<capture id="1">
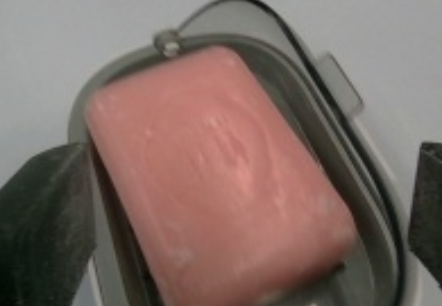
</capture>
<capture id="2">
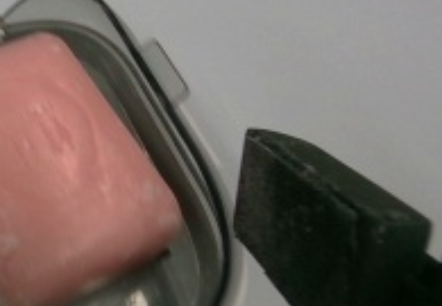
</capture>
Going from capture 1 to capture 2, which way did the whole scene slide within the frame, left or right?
left

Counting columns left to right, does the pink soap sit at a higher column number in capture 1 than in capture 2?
yes

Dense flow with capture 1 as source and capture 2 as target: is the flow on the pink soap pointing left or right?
left

